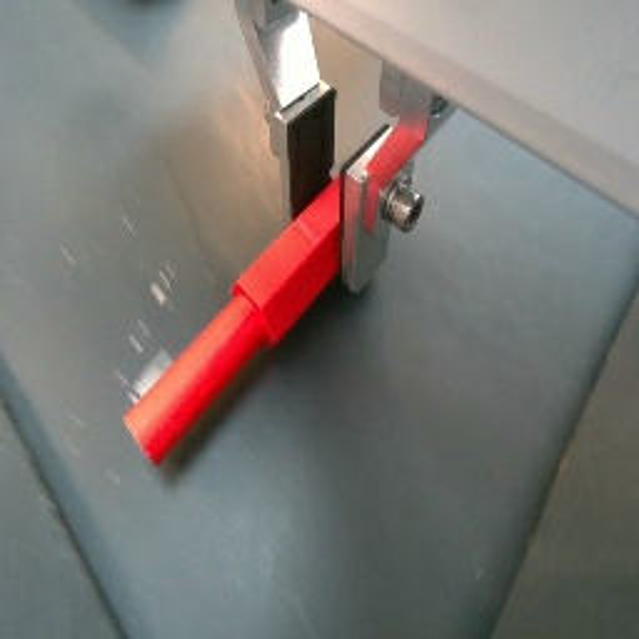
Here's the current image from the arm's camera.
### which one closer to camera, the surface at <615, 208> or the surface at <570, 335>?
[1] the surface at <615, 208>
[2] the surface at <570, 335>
2

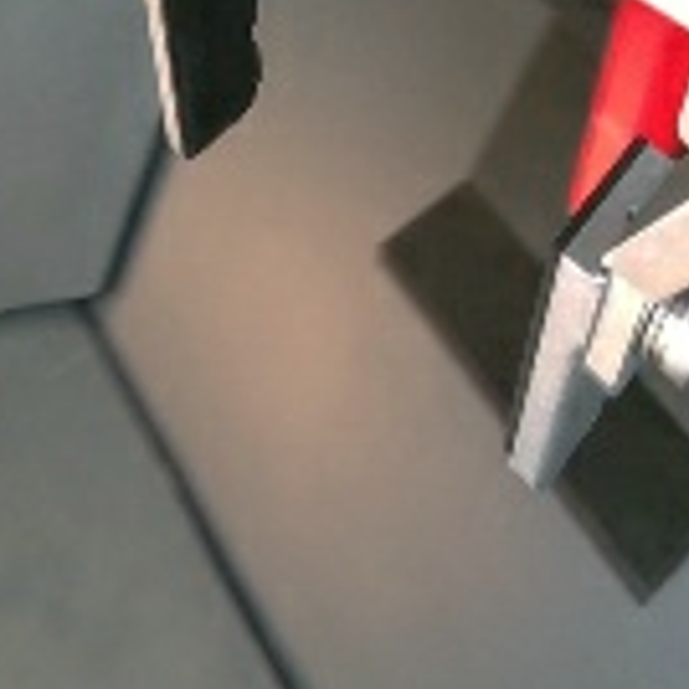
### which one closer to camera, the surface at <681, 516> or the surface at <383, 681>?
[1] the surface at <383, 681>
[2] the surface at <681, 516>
2

